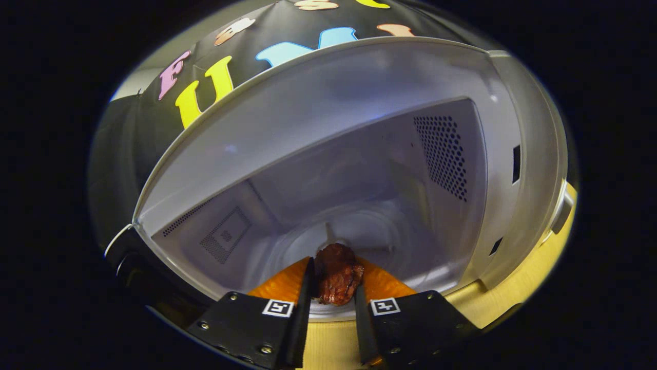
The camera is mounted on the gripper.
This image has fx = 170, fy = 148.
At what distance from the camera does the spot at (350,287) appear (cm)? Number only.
9.2
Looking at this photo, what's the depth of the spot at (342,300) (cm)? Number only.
8.7
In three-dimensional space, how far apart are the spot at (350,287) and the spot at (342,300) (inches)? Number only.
0.5
